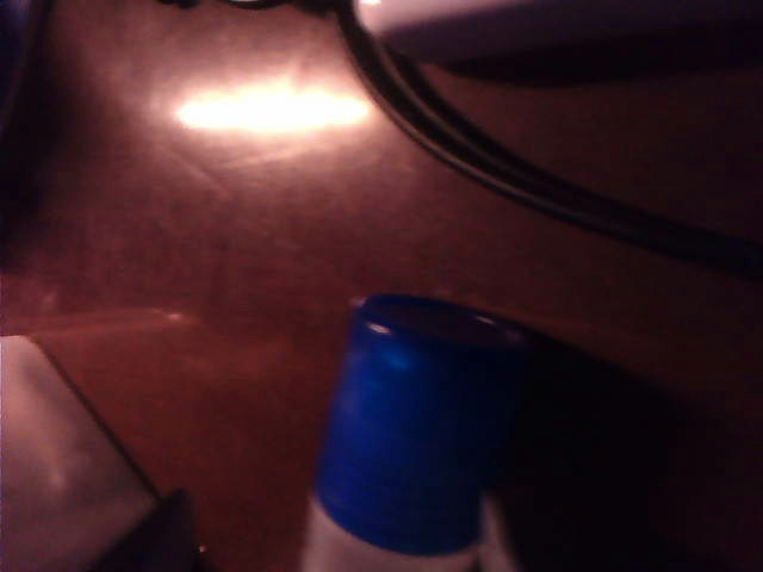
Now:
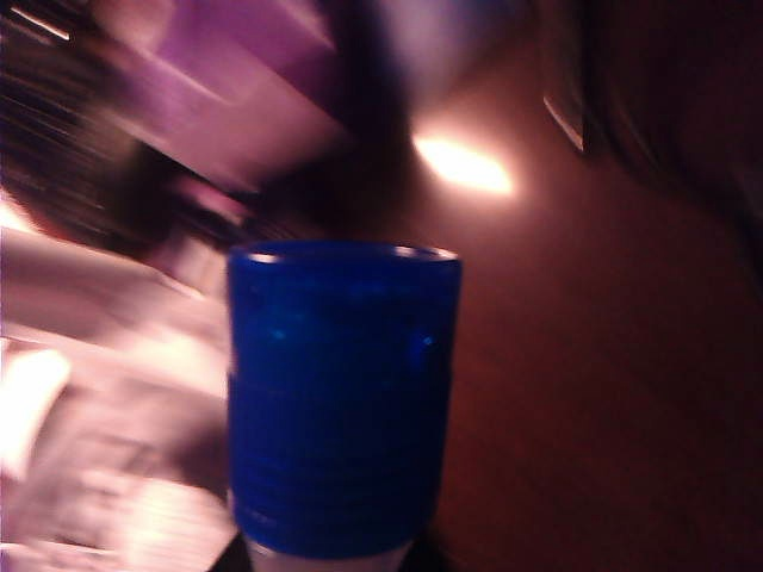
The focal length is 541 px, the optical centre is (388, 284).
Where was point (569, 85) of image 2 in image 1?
out of view
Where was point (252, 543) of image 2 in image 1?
on the gripper
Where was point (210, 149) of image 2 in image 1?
out of view
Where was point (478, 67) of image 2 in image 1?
out of view
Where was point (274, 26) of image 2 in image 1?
out of view
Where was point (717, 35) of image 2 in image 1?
out of view
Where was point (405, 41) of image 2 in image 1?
out of view
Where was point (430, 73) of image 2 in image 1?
out of view
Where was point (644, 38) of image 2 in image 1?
out of view
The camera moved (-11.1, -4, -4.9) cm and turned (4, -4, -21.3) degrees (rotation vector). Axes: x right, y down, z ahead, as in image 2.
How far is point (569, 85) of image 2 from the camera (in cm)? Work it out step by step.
In image 1: out of view, so can't triangulate
Depth by eye ≈ 25.0 cm
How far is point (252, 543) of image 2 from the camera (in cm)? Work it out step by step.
In image 1: it moves with the camera, so can't triangulate
Depth by eye ≈ 7.9 cm
